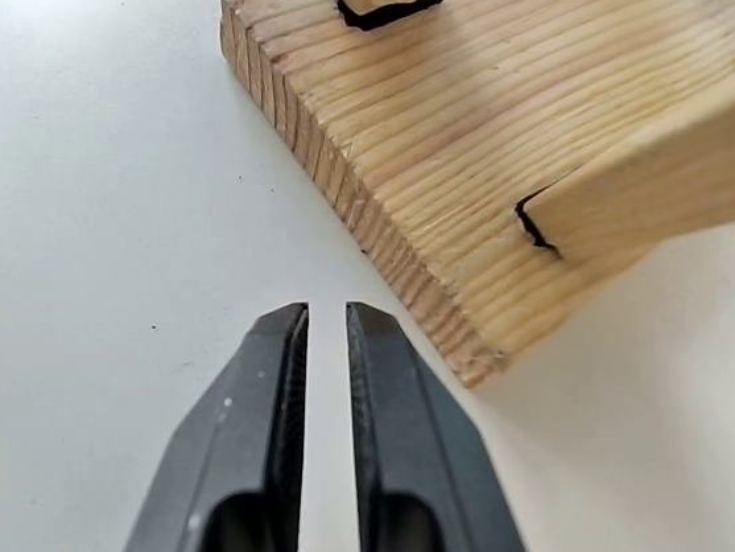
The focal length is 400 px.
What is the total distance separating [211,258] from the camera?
0.382 feet

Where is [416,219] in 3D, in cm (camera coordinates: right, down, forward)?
(1.4, -1.6, 11.4)

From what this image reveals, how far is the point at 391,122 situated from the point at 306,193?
3.5 centimetres

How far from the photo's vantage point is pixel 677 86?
0.153 meters

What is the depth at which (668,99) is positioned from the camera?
0.149 m

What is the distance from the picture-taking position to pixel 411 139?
4.82 inches

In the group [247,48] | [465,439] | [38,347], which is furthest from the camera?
[247,48]

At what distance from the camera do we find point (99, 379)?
98 mm

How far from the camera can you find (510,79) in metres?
0.138

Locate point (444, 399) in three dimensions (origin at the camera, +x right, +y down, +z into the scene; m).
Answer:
(0.012, 0.019, 0.063)

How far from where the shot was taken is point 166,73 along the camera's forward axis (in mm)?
137

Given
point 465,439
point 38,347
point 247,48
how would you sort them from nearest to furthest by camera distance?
point 465,439 → point 38,347 → point 247,48

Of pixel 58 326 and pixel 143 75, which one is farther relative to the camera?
pixel 143 75

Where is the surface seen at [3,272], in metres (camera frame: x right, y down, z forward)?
(-0.098, -0.001, 0.103)

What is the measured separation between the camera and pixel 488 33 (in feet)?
0.473

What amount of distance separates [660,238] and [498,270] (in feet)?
0.116

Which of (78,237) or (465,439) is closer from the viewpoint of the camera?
(465,439)

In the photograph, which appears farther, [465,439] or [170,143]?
[170,143]

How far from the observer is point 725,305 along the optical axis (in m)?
0.149

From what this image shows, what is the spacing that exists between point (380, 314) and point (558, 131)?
0.092 meters

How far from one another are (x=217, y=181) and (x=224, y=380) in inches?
3.19

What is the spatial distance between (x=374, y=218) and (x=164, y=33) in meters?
0.106
